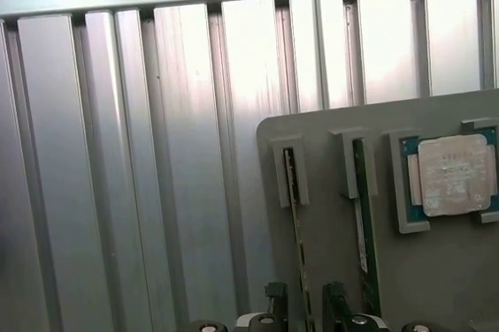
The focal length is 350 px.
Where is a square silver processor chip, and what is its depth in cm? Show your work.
Pixel: (456, 174)
Endpoints: (454, 136), (459, 214)
Size in pixels = sqrt((459 - 454)^2 + (214 - 136)^2) = 78 px
Physical size ≈ 4.3 cm
Depth = focal length * physical size / size in pixels = 350 * 4.3 / 78 = 19.3 cm
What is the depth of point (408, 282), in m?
0.206
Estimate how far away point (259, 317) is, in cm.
11.0
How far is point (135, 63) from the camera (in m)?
0.205
